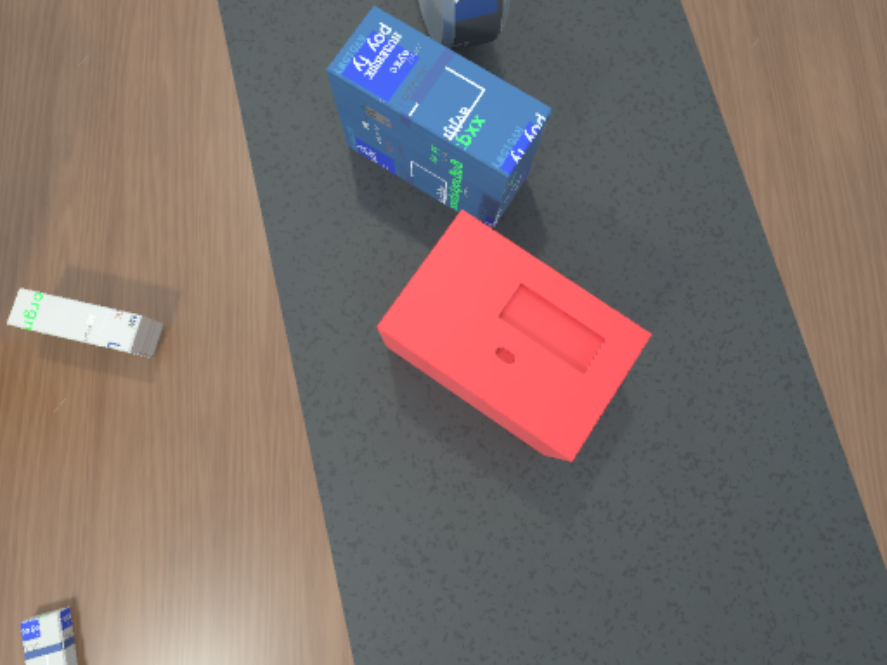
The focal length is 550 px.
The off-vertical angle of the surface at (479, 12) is 12°.
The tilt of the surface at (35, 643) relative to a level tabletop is 0°.
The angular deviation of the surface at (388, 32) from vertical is 90°.
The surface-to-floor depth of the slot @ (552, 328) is 4 mm.
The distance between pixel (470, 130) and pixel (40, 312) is 225 mm.
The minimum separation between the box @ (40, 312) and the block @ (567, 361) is 119 mm.
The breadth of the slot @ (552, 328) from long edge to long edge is 19 mm.
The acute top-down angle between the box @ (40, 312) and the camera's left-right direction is 13°.
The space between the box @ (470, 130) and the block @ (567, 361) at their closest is 19 mm.
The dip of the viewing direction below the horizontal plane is 80°.
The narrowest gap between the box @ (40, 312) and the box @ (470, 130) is 140 mm.
